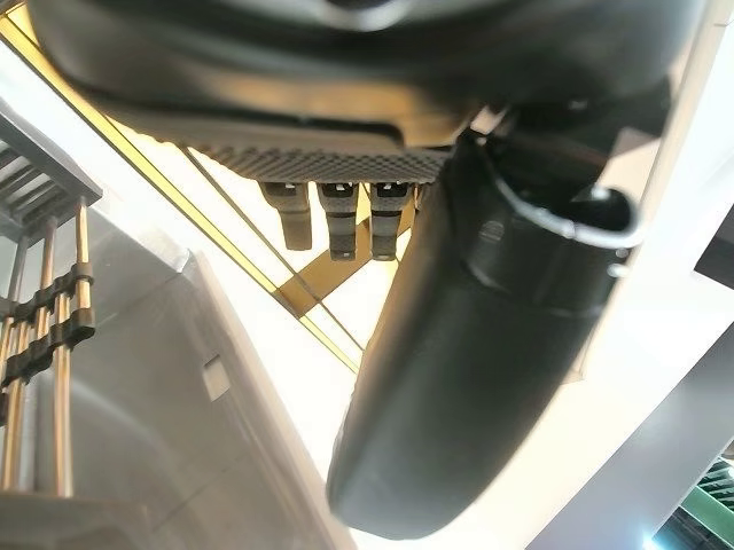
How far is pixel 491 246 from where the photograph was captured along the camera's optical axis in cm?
5.2

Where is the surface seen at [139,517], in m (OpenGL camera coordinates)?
(-0.114, -0.106, -0.164)

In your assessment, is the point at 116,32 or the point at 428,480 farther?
the point at 428,480

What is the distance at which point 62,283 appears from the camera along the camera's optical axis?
0.915 ft

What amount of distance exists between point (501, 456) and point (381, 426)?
0.084 ft

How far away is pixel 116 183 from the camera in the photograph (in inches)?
16.25

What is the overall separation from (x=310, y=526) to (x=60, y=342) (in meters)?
0.22

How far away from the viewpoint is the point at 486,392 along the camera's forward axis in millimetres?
62

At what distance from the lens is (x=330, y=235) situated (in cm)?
16.0

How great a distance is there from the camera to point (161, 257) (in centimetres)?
47.0

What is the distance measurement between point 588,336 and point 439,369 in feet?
0.09

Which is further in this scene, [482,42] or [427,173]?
[427,173]

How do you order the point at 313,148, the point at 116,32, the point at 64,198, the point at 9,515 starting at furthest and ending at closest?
the point at 64,198 > the point at 9,515 > the point at 313,148 > the point at 116,32

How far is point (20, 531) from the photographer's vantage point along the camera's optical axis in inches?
4.24

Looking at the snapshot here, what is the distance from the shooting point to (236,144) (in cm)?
6.2

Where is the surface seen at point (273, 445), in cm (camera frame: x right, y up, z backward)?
(-9.4, -13.4, -30.3)

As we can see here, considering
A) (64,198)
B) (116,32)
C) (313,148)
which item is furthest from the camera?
(64,198)

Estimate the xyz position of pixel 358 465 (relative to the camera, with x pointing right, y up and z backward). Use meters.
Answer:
(-0.006, -0.041, -0.081)

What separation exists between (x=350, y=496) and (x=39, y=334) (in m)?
0.29

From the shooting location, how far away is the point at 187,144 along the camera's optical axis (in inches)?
2.43

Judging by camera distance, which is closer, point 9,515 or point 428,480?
point 428,480
